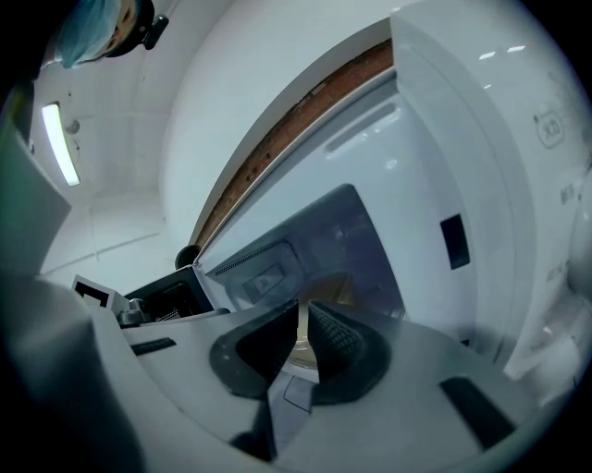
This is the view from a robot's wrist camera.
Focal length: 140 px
Query: Which is closer to the camera if you compare the spot at pixel (x=310, y=277) and the spot at pixel (x=314, y=202)?
Result: spot at pixel (x=314, y=202)
Query: Which lies at a shorter distance from the camera: the spot at pixel (x=407, y=269) or the spot at pixel (x=231, y=187)?
Result: spot at pixel (x=407, y=269)
Query: Say how far the spot at pixel (x=262, y=282) is from the spot at pixel (x=314, y=202). In cm, please. Leave out the unit.
Result: 32.1
Query: How far into the scene is the spot at pixel (x=319, y=226), counting from the camera in cm? Leave out the unit.
Result: 38.2
Query: Straight-line distance, the spot at pixel (x=212, y=235) to the spot at pixel (x=310, y=277) in cm? Leave out the unit.
Result: 34.4
Query: Depth-wise, which is further back, the spot at pixel (x=262, y=282) or the spot at pixel (x=212, y=235)?
Result: spot at pixel (x=262, y=282)
Query: How far from the spot at pixel (x=407, y=269) is the spot at pixel (x=231, y=187) in cm? Leave out the unit.
Result: 99.0
